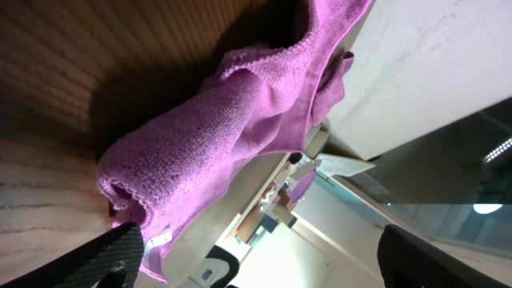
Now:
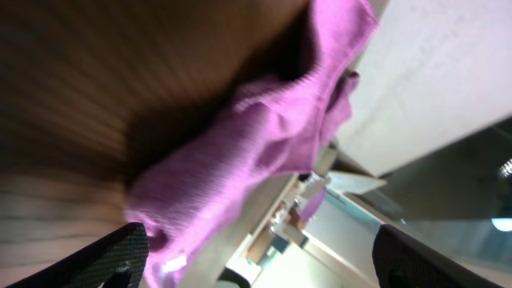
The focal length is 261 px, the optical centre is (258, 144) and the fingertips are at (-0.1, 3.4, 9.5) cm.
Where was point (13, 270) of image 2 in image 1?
out of view
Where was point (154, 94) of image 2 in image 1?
[130, 49]
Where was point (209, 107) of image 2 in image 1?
[191, 72]
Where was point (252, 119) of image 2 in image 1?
[240, 88]
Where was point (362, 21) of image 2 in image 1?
out of view
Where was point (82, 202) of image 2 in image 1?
[52, 169]
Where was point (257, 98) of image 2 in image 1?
[246, 65]
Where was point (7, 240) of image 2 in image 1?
out of view
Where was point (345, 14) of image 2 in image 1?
out of view
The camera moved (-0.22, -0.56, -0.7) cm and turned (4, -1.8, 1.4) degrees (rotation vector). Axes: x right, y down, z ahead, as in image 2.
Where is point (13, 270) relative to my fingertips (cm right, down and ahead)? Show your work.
In image 1: out of view, so can't triangulate
Estimated depth ≈ 8.7 cm
Right of the camera = (x - centre x) × depth / focal length = (13 - 258) × 8.7 / 261 = -8.2 cm
Down from the camera = (y - centre y) × depth / focal length = (270 - 144) × 8.7 / 261 = 4.2 cm
Offset = (right, down, depth) - fingertips = (-8.2, 4.2, 8.7) - (-0.1, 3.4, 9.5) = (-8.1, 0.8, -0.8) cm
Would closing now pinch that exact spot? no
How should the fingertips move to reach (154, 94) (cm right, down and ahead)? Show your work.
In image 1: (130, 49)
Lens distortion: small
Corrected for the turn = (130, 49) rotated by (-4, 1.8, -1.4) degrees = (141, 73)
Shift in y = 73 - 94 = -21 px
Pixels from centre = 73 - 144 = -71 px
Depth = (focal length × move down - pixels from centre × move ahead) / shift = (261 × (-0.56) - (-71) × (-0.7)) / (-21) = (-146.16 - 49.7) / (-21) = -195.86 / (-21) = 9.3 cm
Right of the camera = (x - centre x) × depth / focal length = (154 - 258) × 9.3 / 261 = -3.7 cm
Down from the camera = (y - centre y) × depth / focal length = (94 - 144) × 9.3 / 261 = -1.8 cm
Offset = (right, down, depth) - fingertips = (-3.7, -1.8, 9.3) - (-0.1, 3.4, 9.5) = (-3.6, -5.2, -0.2) cm
Would closing now pinch that exact spot? no
